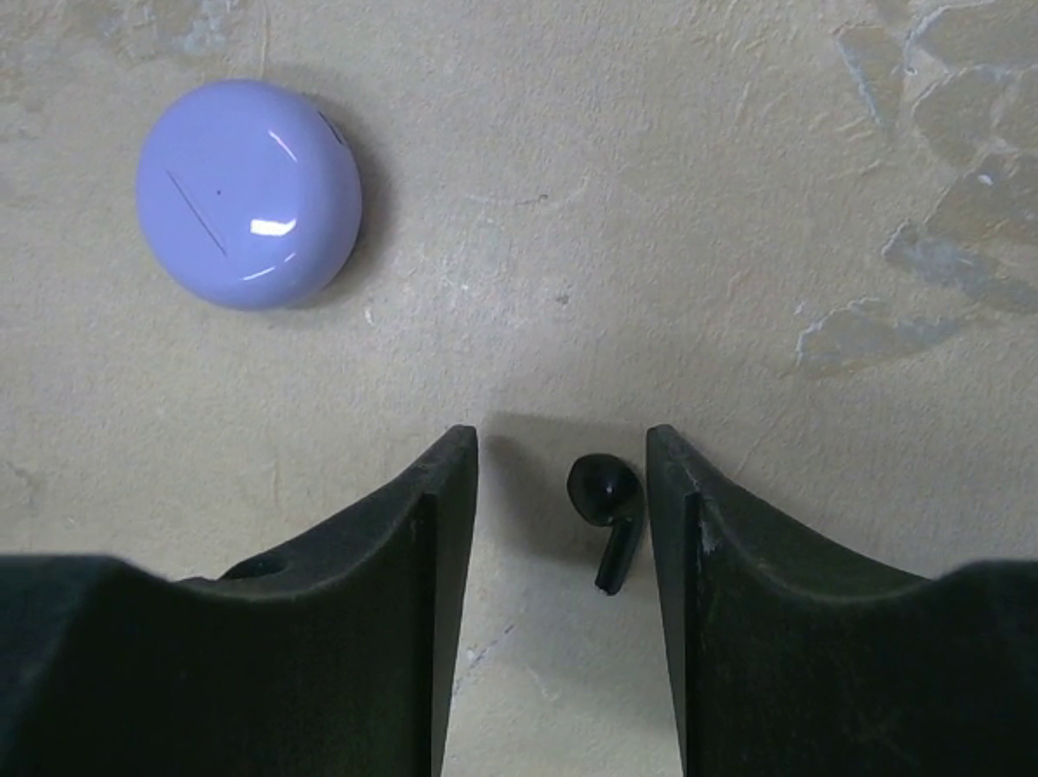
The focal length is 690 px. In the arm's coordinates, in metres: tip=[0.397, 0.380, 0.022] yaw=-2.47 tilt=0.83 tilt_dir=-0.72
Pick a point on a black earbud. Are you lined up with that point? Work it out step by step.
Black earbud: pixel (604, 489)
Where the gripper would land if it went straight down: (568, 435)
Offset right in the image ~ 0.009 m
Offset up in the image ~ -0.011 m
Image right, in the arm's axes = (cos(yaw), sin(yaw)) = (cos(-2.47), sin(-2.47)) = (-0.783, -0.622)
Image up, in the arm's axes = (-sin(yaw), cos(yaw)) = (0.622, -0.783)
Move = offset right * image right + offset up * image up = 0.009 * (-0.783, -0.622) + (-0.011) * (0.622, -0.783) = (-0.014, 0.003) m
Goal = tip + move = (0.397, 0.380) + (-0.014, 0.003) = (0.383, 0.383) m
Distance to move = sqrt((-0.014)**2 + 0.003**2) = 0.014 m
Lined up (within 0.02 m)? 0.014 < 0.02, so yes
